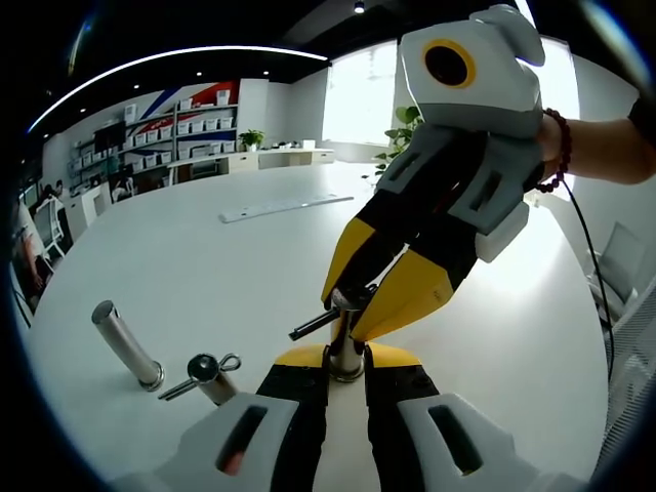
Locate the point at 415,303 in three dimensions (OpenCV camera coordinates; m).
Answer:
(0.029, 0.022, 0.081)

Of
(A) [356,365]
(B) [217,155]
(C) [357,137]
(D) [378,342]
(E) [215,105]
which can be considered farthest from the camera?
(E) [215,105]

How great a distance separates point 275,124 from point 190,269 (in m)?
5.582

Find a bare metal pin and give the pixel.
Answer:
(124,343)

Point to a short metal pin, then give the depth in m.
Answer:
(343, 333), 0.103 m

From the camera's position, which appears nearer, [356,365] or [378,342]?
[356,365]

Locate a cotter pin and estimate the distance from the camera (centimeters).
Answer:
(312, 326), 9.2 centimeters

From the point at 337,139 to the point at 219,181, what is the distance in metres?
3.511

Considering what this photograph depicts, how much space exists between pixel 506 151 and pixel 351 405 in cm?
16.3

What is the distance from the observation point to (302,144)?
347.5cm

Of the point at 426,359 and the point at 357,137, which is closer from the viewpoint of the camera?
the point at 426,359

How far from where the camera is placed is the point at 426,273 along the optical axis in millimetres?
82

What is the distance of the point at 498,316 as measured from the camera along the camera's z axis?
17.2 centimetres

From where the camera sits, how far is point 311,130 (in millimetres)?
4125

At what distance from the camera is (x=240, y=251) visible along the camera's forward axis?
250 mm

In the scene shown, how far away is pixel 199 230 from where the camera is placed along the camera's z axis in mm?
299

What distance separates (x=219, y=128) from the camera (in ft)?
12.415

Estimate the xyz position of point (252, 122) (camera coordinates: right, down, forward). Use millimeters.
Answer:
(-2139, -3044, 4226)

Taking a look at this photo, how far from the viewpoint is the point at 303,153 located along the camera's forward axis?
10.311ft

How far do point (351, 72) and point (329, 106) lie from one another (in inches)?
33.75
